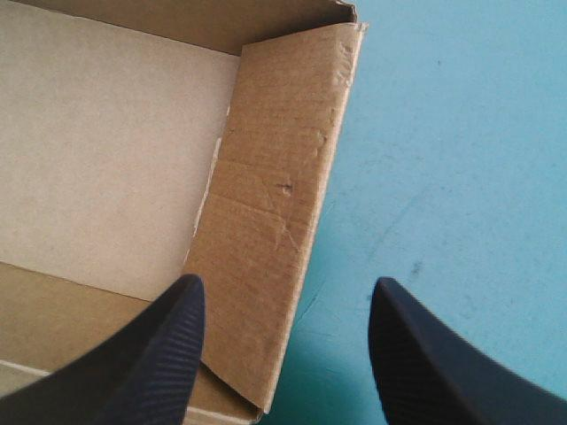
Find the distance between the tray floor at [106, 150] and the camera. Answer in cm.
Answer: About 30.1 cm.
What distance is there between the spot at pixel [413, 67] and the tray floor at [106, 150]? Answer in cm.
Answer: About 21.9 cm.
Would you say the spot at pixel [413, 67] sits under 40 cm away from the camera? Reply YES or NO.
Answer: YES.
